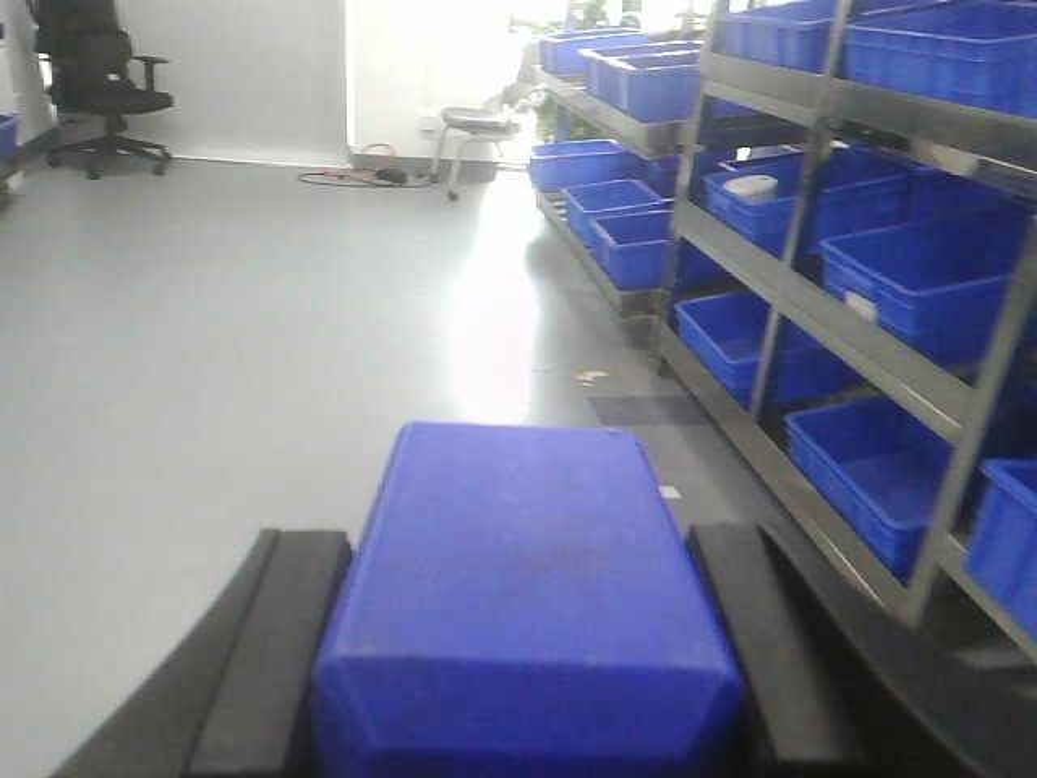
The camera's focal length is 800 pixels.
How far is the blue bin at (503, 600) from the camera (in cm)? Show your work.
Actual size: about 4.1 cm
Endpoints: (339, 600), (710, 600)
Size in pixels = 710 - 339 = 371 px
Depth = focal length * actual size / size in pixels = 800 * 4.1 / 371 = 8.8 cm
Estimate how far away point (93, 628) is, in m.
1.377
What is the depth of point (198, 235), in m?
3.454
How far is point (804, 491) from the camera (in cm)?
178.7
